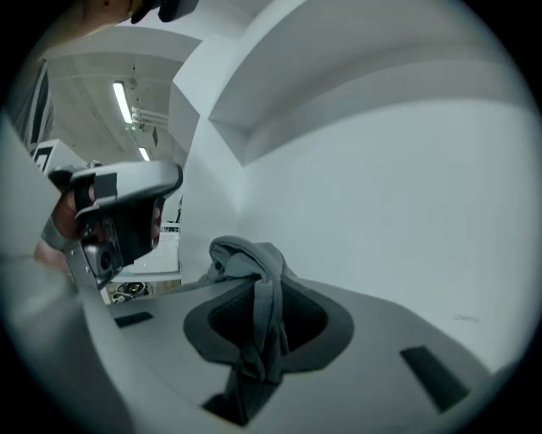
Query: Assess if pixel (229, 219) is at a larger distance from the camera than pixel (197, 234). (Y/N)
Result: Y
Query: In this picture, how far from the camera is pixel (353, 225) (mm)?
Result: About 168 mm
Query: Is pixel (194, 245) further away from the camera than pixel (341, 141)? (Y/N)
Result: Y
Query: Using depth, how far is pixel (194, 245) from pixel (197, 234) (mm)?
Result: About 36 mm
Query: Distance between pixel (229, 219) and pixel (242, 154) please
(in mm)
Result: About 243 mm
